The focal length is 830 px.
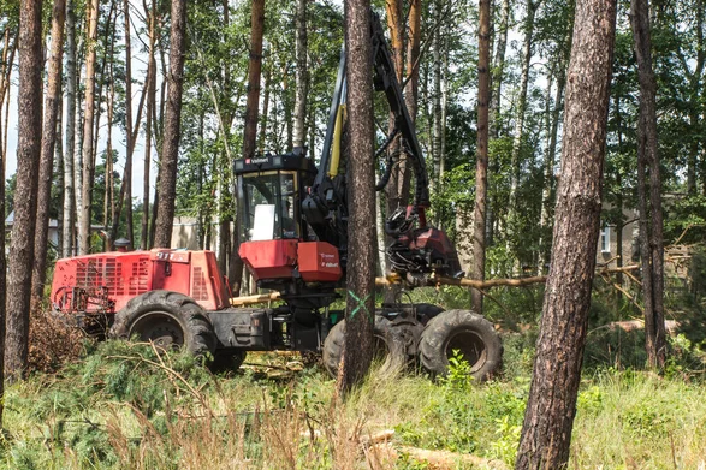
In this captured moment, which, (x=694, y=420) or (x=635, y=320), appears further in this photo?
(x=635, y=320)

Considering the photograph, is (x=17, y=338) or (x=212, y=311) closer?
(x=17, y=338)

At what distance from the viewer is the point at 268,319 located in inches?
486

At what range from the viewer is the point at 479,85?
18.7 metres

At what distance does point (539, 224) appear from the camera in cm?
2225

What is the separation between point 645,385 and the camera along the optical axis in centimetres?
912

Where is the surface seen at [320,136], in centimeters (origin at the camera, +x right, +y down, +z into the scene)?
(-139, -423, 3559)

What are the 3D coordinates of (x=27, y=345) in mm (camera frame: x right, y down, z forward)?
(-4043, 1373, 10279)

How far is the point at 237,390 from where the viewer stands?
9980 mm

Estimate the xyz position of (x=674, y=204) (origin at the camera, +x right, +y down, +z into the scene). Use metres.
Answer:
(8.70, -0.81, 22.49)

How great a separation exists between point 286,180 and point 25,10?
424 cm

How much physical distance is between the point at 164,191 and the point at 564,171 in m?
11.0

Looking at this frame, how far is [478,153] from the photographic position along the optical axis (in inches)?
726

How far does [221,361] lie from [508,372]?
4659mm

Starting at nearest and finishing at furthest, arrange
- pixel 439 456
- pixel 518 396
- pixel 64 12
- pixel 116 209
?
1. pixel 439 456
2. pixel 518 396
3. pixel 64 12
4. pixel 116 209

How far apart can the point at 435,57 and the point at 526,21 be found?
318cm

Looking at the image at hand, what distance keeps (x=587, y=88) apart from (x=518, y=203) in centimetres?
2027

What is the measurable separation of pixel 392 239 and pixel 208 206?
1422 cm

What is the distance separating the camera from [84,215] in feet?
74.8

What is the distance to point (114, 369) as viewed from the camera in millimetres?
8306

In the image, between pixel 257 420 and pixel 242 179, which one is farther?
pixel 242 179

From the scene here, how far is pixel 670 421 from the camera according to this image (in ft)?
25.6

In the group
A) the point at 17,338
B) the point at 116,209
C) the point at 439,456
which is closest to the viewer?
the point at 439,456
